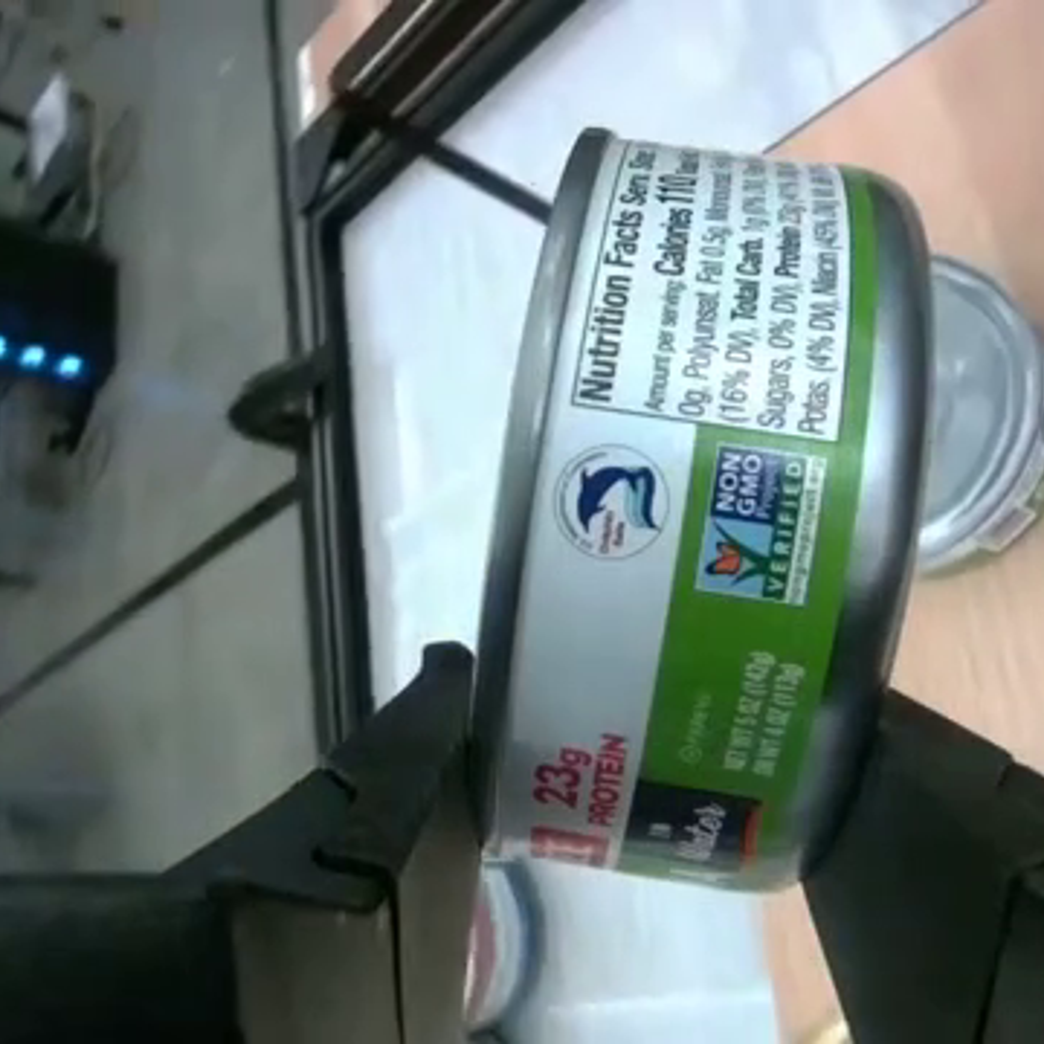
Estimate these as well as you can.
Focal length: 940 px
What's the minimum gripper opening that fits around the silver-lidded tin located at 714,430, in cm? ~3.4 centimeters
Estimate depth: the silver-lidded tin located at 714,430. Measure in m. ~0.078 meters
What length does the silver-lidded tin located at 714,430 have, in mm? ~70 millimeters
